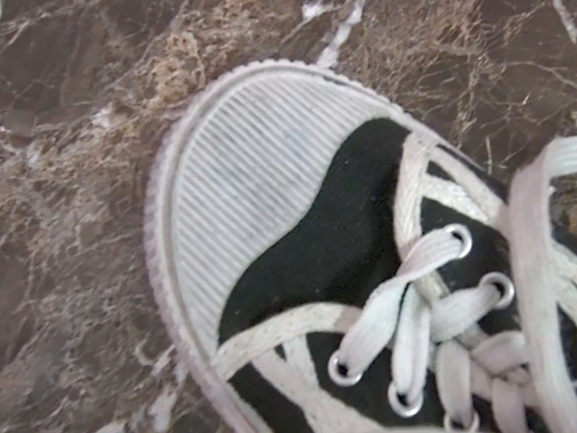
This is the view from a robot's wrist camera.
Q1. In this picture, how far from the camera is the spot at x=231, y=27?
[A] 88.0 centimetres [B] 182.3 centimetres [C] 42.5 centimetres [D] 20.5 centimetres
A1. D

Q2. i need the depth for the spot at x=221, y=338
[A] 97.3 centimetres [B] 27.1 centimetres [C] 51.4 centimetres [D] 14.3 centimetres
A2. D

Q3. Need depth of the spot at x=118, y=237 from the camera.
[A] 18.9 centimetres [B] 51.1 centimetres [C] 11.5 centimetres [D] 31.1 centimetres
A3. A

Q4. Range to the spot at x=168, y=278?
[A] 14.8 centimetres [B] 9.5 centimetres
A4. A

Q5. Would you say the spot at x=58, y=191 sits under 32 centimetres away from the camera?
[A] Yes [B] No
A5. A

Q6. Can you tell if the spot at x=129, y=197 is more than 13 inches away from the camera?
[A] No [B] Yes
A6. A

